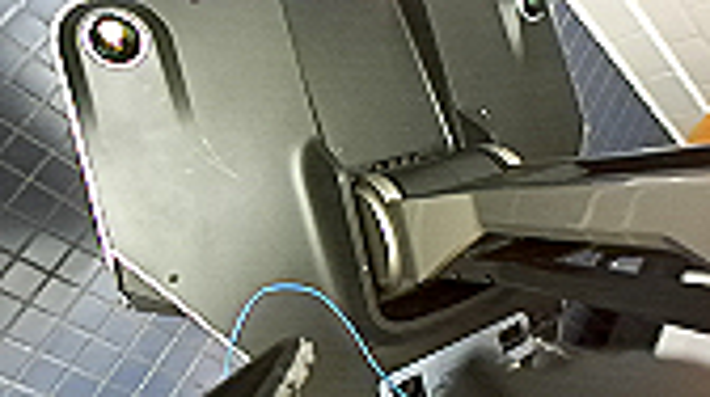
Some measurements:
The range from the camera to the spot at pixel (648,137) is 38.2 in.
In this photo, of the spot at pixel (403,344) and the spot at pixel (479,99), the more distant one is the spot at pixel (479,99).
Measured from the camera, the spot at pixel (365,209) is 14.7 in away.
Relative to the camera, the spot at pixel (534,301) sits at a depth of 19.8 in.
The real-world distance between the spot at pixel (365,209) and the spot at pixel (534,301) is approximately 11.5 in.
The camera is separated from the spot at pixel (441,314) by 16.6 in.
The z-distance from the camera to the spot at pixel (382,196) is 13.9 in.
Measured in 3D, the distance from the spot at pixel (382,196) to the spot at pixel (479,99) is 9.7 in.
